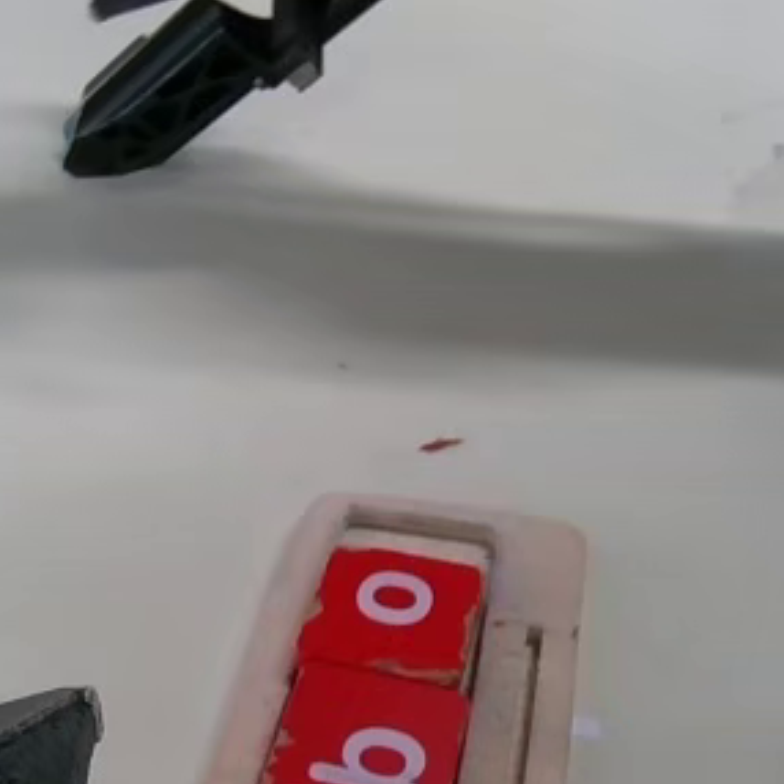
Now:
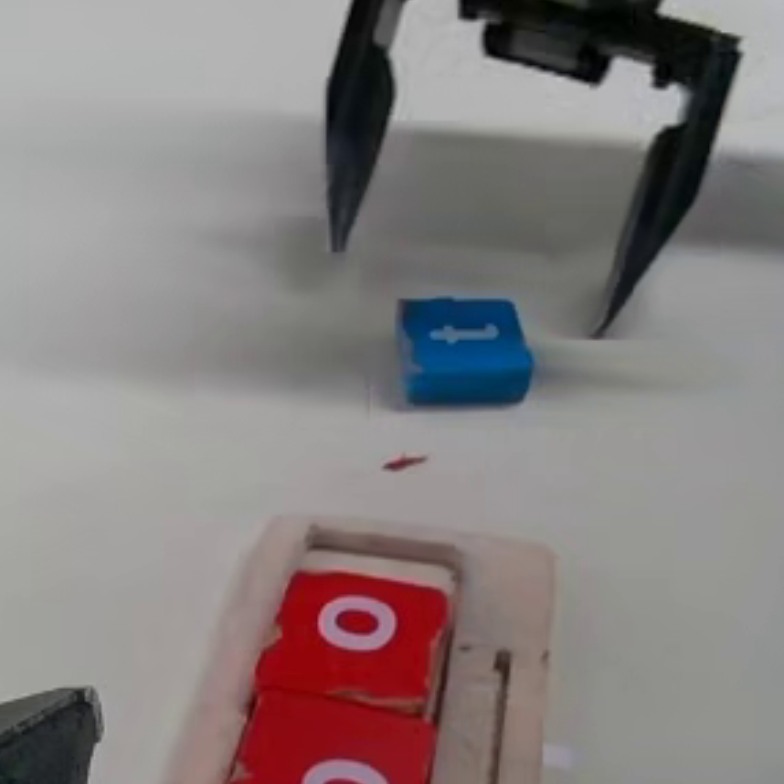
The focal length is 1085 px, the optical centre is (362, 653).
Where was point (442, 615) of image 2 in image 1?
[476, 591]
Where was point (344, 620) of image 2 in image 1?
[381, 596]
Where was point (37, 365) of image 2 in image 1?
[84, 348]
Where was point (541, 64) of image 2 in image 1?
moved
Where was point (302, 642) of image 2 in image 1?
[342, 616]
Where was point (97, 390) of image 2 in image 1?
[143, 373]
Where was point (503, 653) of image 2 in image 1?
[534, 629]
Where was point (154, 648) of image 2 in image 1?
[200, 620]
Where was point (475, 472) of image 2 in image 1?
[508, 455]
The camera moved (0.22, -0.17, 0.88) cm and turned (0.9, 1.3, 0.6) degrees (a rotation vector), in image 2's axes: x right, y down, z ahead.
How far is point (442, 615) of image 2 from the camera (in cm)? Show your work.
In image 1: (476, 591)
Lens distortion: small
Without the rotation = (476, 591) rotated by (-0.9, -1.3, -0.6) degrees = (451, 607)
Disparity in x = 451 - 442 = 9 px, too small to triangulate
Depth ≈ 19.8 cm
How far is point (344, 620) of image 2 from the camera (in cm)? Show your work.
In image 1: (381, 596)
Lens distortion: small
Without the rotation = (381, 596) rotated by (-0.9, -1.3, -0.6) degrees = (356, 613)
Disparity in x = 356 - 344 = 12 px
Pixels from centre = 356 - 362 = -6 px
Depth = (focal length × move right - pixels from centre × move ahead) / disparity = (1085 × 0.22 - (-6) × 0.88) / 12 = (238.7 - (-5.28)) / 12 = 243.98 / 12 = 20.3 cm
